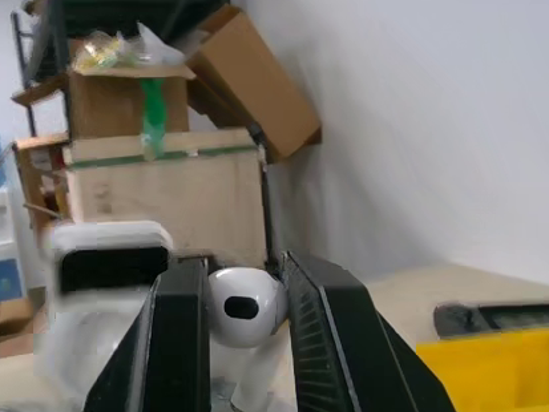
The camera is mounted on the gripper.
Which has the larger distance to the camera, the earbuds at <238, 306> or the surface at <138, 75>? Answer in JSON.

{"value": "surface at <138, 75>"}

